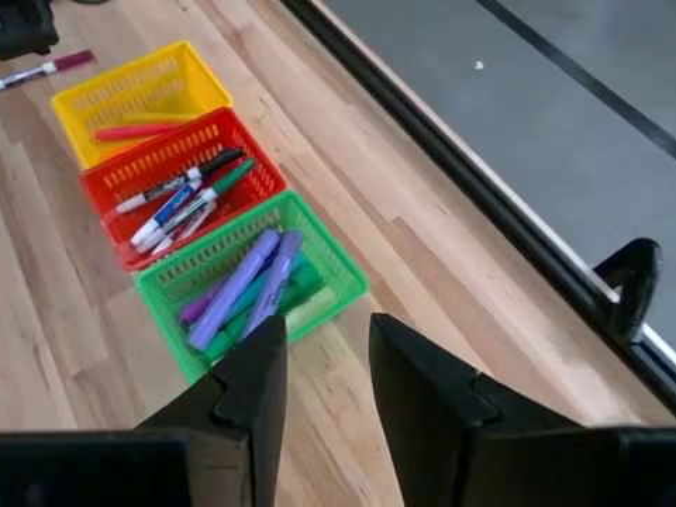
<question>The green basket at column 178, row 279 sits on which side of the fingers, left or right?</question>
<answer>left</answer>
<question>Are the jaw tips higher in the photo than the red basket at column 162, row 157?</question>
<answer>no</answer>
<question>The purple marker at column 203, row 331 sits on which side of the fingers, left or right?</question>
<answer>left</answer>
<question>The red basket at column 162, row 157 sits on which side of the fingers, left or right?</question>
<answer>left</answer>
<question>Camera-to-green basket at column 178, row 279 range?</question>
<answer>38.3 cm</answer>
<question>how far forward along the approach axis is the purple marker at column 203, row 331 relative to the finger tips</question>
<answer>21.7 cm</answer>
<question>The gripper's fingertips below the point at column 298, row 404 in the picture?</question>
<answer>no</answer>
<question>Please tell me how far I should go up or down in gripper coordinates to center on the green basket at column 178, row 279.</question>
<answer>10.0 cm down</answer>
